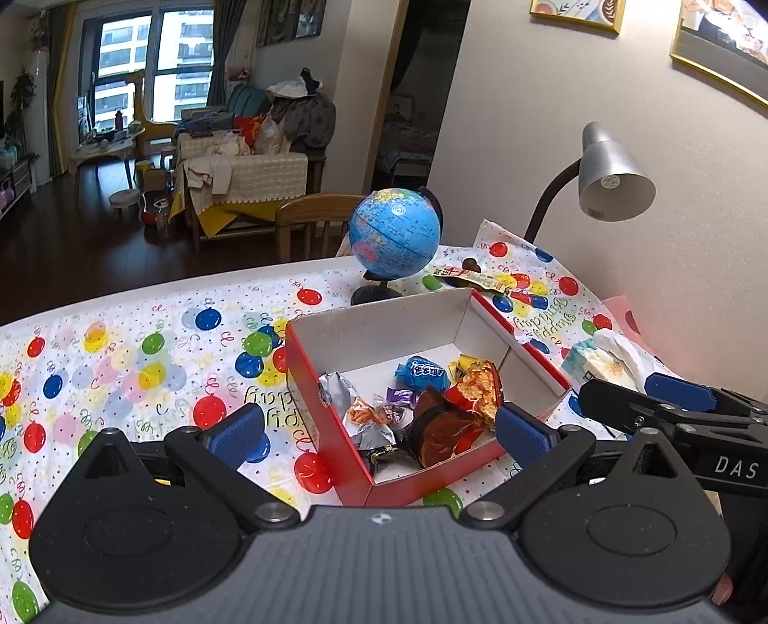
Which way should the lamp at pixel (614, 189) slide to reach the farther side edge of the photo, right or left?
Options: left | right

left

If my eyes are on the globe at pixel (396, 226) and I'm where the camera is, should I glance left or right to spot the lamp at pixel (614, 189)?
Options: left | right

right

